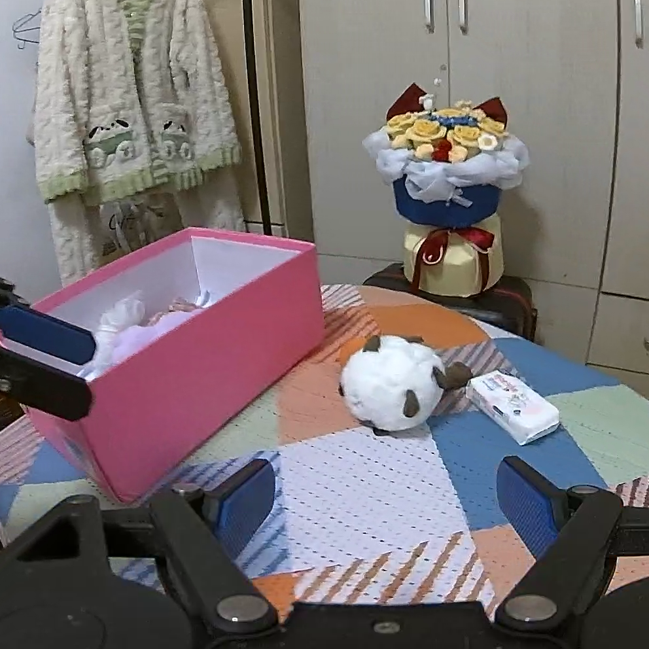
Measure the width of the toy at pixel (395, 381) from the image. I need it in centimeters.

8.0 centimeters

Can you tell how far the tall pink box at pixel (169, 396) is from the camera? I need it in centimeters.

34.9 centimeters

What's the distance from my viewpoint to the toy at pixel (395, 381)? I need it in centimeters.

36.3 centimeters

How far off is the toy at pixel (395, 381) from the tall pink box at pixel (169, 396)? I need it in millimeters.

174 millimeters

